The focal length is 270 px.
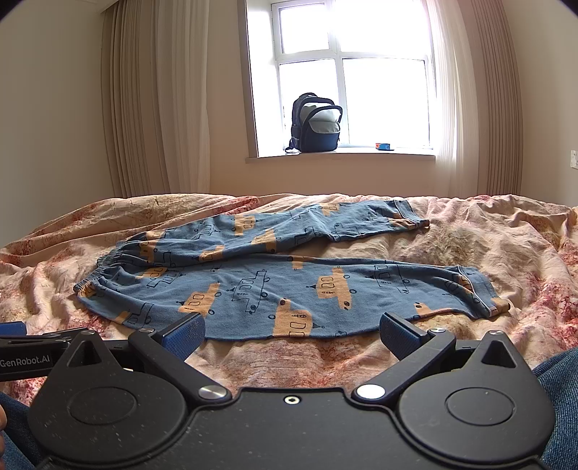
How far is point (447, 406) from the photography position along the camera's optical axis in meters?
0.046

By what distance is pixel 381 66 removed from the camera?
1.989m

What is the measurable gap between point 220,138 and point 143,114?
2.372ft

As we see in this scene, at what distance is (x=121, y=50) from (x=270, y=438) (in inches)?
106.97

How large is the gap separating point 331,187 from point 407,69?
148.2 centimetres

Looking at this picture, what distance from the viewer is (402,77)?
6.505ft

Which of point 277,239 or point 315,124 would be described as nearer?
point 277,239

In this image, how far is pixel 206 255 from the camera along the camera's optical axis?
1.461 ft

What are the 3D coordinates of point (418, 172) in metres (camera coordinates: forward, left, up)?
(1.622, -0.838, 0.506)

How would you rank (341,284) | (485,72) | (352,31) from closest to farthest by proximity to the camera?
(341,284), (485,72), (352,31)

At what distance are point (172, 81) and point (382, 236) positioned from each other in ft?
6.491

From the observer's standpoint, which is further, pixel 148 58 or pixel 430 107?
pixel 430 107

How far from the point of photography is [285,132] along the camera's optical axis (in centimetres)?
219.4

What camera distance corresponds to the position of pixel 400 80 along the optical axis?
200.1cm

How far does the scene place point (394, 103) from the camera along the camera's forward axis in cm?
210.7

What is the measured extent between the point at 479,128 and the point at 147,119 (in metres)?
2.381

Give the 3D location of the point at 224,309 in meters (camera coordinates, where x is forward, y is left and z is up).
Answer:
(0.327, 0.086, -0.076)

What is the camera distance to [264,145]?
1926 millimetres

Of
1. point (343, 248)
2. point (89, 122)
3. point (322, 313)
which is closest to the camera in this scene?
point (322, 313)

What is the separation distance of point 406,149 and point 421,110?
51.8cm

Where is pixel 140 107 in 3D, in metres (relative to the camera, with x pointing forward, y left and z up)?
(1.704, 1.221, 1.130)

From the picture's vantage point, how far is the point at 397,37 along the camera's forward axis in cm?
180.1

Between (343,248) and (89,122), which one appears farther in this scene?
(89,122)
